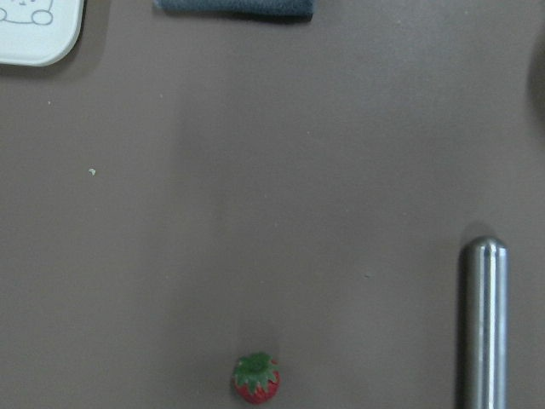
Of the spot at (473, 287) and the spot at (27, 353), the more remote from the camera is the spot at (27, 353).
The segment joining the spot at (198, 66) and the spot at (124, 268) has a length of 16.3 cm.
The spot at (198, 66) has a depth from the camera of 29.6 cm.
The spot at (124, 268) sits 30.0 cm from the camera.
